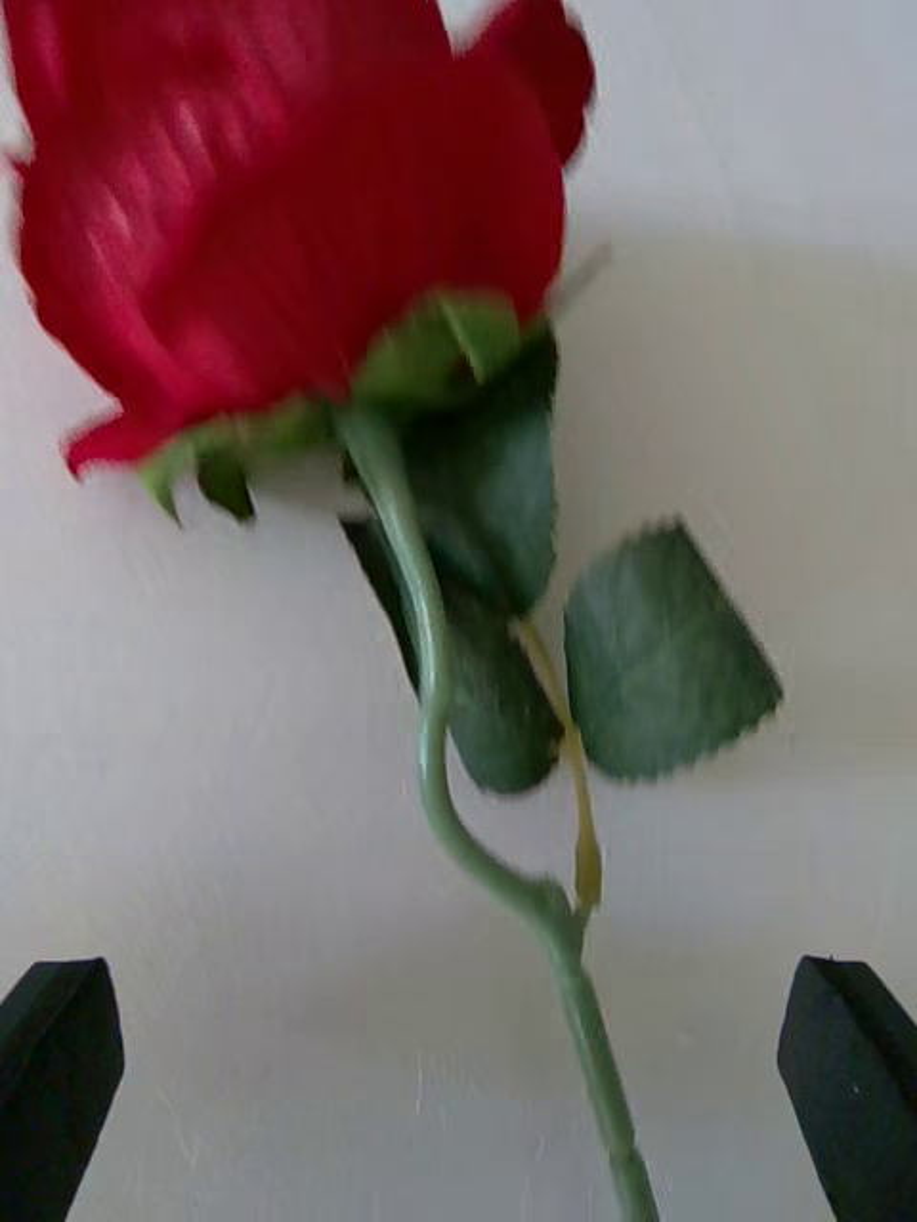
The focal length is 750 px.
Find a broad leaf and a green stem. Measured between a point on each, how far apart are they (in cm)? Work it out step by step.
Broad leaf: pixel (654, 659), depth ≈ 10.7 cm
Green stem: pixel (373, 447), depth ≈ 10.9 cm
Gap across the image ≈ 5.1 cm
Depth gap = 10.9 - 10.7 = 0.2 cm
Distance = √(gap across the image² + depth gap²) = √(5.1² + 0.2²) = 5.1 cm
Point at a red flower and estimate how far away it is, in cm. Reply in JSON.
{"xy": [186, 210], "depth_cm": 8.5}
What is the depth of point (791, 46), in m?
0.187
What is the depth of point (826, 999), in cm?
9.1
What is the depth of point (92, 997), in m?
0.095
